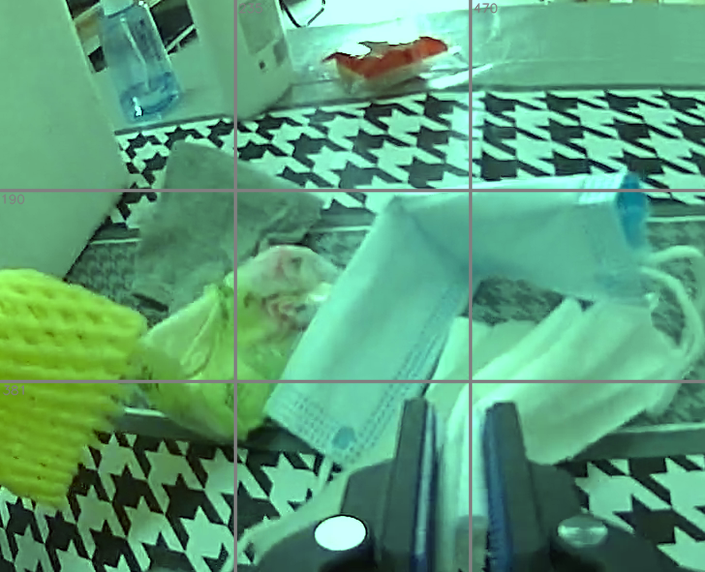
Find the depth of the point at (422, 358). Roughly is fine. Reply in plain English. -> That's 0.19 m.
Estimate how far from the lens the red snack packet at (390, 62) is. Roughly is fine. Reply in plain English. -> Approximately 0.35 m.
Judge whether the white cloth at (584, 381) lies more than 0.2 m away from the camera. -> No
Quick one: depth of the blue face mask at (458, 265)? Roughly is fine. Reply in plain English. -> The camera is 0.21 m from the blue face mask at (458, 265).
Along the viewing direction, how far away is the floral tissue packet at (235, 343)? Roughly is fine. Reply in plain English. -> Its depth is about 0.20 m.
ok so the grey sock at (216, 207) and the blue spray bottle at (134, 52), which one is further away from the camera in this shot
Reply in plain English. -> The blue spray bottle is deeper.
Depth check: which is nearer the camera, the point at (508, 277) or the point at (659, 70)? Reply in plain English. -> It looks like the point at (508, 277) is nearer.
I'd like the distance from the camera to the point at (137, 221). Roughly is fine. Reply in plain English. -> About 0.32 m from the camera.
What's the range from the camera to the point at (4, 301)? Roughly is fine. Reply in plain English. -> 0.15 m or so.
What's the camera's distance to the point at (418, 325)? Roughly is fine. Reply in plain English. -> Estimated at 0.20 m.
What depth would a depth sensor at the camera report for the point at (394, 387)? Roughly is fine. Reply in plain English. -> I'd estimate 0.19 m.
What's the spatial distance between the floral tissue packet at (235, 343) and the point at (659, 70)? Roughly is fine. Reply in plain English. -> 0.31 m or so.
